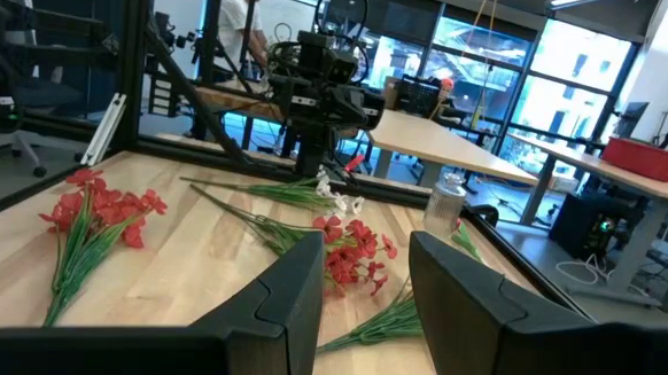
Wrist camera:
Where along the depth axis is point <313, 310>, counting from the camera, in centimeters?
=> 8.2 centimeters
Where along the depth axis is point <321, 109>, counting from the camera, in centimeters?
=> 59.0 centimeters
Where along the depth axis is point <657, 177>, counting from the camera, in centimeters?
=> 249.2 centimeters
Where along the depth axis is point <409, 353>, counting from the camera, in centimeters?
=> 36.4 centimeters
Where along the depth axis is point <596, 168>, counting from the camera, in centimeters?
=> 249.8 centimeters
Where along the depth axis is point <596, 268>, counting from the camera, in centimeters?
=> 285.5 centimeters
